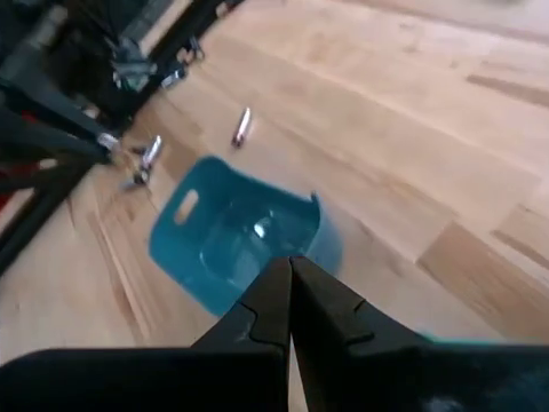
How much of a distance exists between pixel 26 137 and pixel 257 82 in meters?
0.273

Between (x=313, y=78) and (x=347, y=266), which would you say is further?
(x=313, y=78)

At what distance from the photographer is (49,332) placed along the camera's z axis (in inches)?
17.44

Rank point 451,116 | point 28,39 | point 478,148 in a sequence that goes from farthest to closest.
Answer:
point 451,116, point 478,148, point 28,39

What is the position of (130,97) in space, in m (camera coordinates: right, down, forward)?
(-0.220, -0.165, 0.556)

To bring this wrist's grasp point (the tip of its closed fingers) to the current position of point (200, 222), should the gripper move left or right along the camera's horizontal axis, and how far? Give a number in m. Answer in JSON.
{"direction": "left", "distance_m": 0.076}

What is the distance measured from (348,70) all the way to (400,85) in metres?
0.063

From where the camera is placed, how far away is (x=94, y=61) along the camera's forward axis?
52.6 cm

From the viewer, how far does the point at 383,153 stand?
0.991 feet

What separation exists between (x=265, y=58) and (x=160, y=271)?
0.276 meters

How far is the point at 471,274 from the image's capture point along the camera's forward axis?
0.231m

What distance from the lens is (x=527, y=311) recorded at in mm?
209

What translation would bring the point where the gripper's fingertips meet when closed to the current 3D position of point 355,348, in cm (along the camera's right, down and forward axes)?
(0.7, 0.3, -5.2)

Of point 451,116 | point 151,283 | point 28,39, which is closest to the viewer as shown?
point 28,39

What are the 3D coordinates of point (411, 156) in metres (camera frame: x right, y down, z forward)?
(0.104, -0.038, 0.289)

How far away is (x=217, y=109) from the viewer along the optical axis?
0.455 metres

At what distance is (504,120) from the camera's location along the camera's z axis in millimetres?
261

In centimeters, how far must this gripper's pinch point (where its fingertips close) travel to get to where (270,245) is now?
20.7

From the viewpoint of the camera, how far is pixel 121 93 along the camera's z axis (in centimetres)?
54.9

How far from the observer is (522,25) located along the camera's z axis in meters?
0.286

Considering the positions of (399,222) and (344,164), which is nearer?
(399,222)

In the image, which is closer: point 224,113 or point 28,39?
point 28,39

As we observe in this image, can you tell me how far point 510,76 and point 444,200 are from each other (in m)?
0.106

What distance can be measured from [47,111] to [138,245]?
0.221 meters

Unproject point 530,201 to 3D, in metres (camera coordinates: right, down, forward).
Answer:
(0.156, -0.002, 0.232)

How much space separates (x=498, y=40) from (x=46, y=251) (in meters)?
0.604

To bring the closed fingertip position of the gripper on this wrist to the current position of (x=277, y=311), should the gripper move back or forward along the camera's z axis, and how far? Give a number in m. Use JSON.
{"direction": "back", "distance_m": 0.040}
